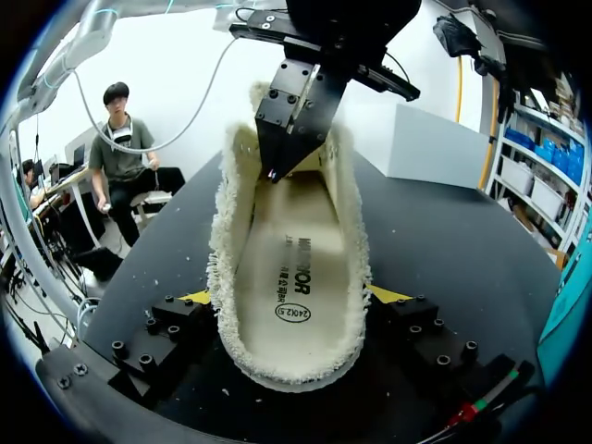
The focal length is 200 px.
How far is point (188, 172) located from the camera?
4.976 feet

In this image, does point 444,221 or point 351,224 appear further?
point 444,221

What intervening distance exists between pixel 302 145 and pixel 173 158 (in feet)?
5.810

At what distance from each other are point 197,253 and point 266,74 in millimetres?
1493

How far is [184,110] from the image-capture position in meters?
1.202

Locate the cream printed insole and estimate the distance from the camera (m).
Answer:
(291, 269), 0.115 m

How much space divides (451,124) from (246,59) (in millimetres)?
1455

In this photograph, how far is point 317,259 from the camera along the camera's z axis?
122 mm

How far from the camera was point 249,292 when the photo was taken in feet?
0.314

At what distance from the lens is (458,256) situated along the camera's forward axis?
15.3 centimetres

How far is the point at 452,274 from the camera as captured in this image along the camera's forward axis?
13.5cm

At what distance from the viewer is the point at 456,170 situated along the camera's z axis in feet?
1.042

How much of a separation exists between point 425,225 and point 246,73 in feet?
5.020

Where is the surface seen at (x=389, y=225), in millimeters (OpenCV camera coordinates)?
(105, 7, 204)

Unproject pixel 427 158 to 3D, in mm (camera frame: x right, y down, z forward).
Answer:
(258, -120, 310)

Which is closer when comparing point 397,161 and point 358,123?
point 397,161

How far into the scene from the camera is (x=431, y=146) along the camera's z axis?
0.969 feet
